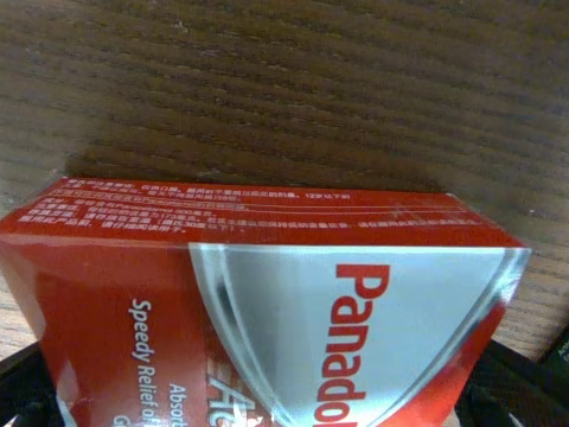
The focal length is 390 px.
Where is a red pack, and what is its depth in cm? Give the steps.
Pixel: (232, 304)
Endpoints: (17, 300), (500, 317)
Size in pixels = √((500 − 17)² + (317 − 300)²) = 483 px
Actual size ≈ 8.1 cm
Distance from the camera = focal length × actual size ÷ size in pixels = 390 × 8.1 ÷ 483 = 6.5 cm
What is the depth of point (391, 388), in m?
0.070
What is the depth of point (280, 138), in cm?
8.2
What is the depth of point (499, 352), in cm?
7.7
